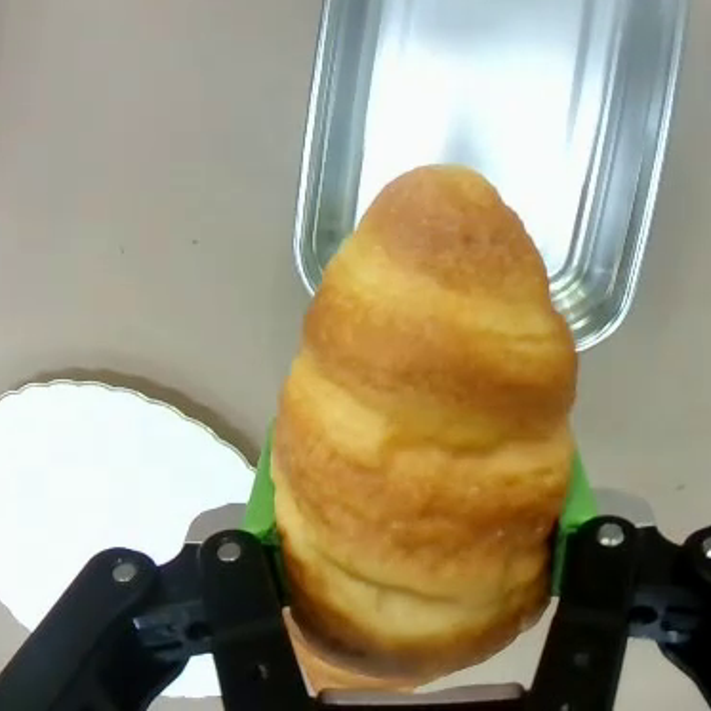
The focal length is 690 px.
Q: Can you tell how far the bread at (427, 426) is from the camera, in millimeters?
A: 99mm.
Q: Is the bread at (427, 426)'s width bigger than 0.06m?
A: No.
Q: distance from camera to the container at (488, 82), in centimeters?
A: 28.2cm.
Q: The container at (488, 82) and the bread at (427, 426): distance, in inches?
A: 8.4in.
